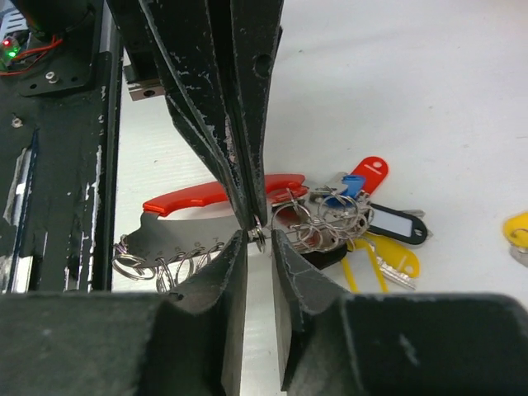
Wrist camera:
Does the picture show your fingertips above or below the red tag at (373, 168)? Below.
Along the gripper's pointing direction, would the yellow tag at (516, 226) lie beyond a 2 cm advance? Yes.
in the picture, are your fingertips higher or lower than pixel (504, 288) Higher.
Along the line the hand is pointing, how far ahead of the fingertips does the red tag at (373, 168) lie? 9.0 cm.
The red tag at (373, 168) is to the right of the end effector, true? Yes.
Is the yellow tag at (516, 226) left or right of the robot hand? Right.
